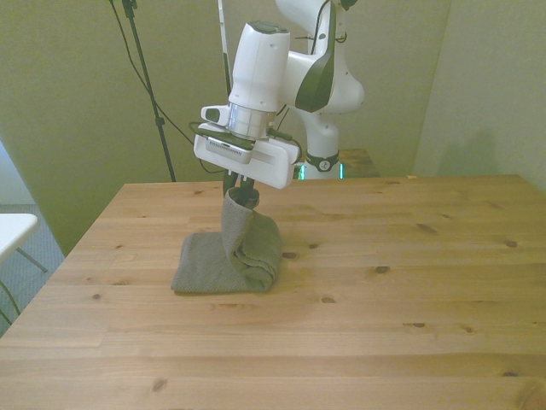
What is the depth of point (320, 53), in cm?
63.0
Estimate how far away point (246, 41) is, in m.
0.52
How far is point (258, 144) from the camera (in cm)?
59.2
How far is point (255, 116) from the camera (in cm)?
56.0
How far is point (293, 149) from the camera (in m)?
0.58
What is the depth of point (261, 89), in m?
0.54
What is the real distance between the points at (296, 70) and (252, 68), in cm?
10.6
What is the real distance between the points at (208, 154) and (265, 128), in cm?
13.1
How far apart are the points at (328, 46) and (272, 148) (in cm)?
23.5
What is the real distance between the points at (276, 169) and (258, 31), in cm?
21.9
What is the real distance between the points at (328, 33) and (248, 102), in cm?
24.1
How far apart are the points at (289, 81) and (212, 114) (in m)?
0.15
